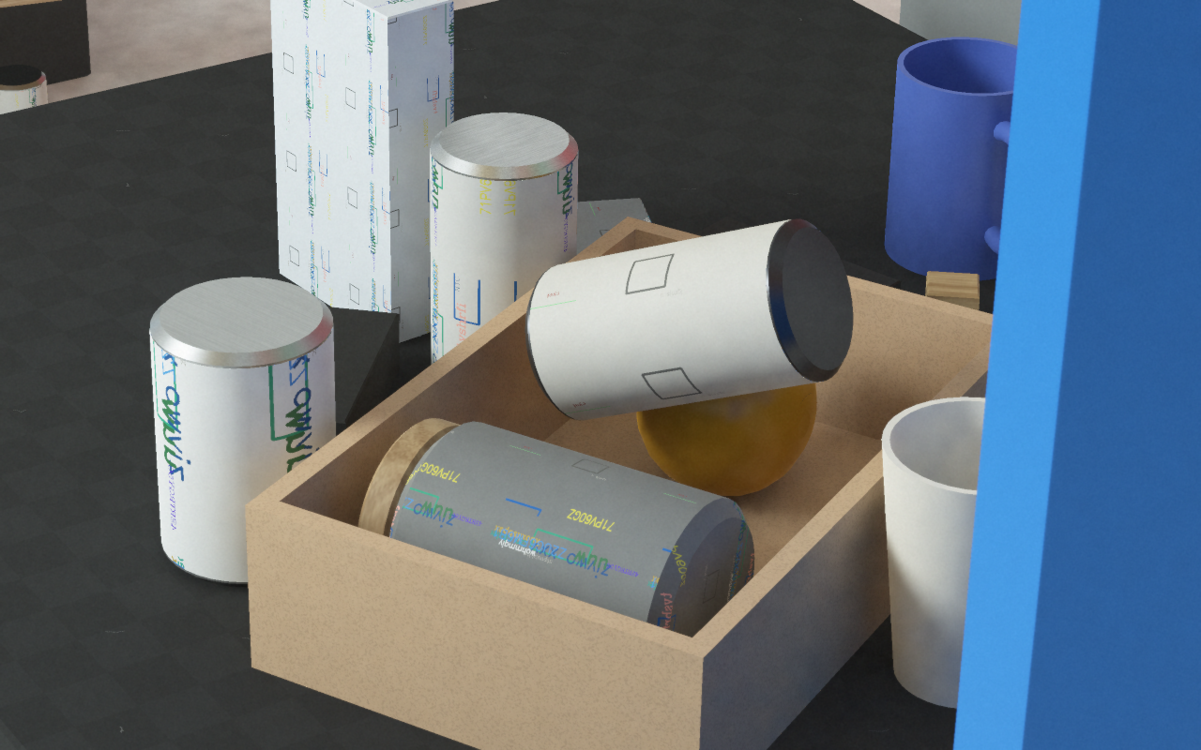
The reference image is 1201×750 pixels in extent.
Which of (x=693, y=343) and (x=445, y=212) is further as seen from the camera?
(x=445, y=212)

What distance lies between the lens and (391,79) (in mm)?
1413

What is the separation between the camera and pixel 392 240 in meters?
1.451

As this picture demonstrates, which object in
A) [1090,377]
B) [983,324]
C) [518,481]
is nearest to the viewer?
[1090,377]

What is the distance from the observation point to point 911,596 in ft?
3.965

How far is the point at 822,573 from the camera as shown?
1203mm

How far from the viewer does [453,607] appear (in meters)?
1.172

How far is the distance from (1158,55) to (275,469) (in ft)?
2.446

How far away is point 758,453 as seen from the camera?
131.8 centimetres

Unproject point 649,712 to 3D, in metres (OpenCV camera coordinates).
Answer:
(0.018, 0.123, 1.144)

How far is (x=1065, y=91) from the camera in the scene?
562mm

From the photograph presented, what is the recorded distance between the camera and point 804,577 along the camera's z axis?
3.897 ft

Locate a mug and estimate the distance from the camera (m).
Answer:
[950, 155], 1.519 m

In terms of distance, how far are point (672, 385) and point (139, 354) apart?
318 millimetres

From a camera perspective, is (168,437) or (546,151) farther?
(546,151)

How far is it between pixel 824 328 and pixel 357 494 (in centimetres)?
19.9

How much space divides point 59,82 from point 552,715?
2.678 m

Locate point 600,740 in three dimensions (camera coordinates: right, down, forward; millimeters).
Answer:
(0, 136, 1162)
